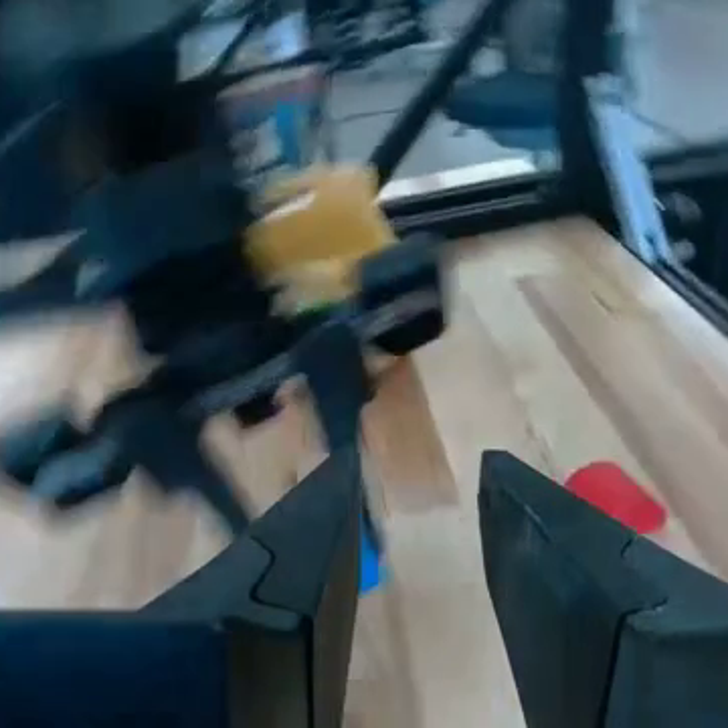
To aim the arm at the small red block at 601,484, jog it 90mm right and 87mm down.
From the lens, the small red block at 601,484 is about 281mm away.
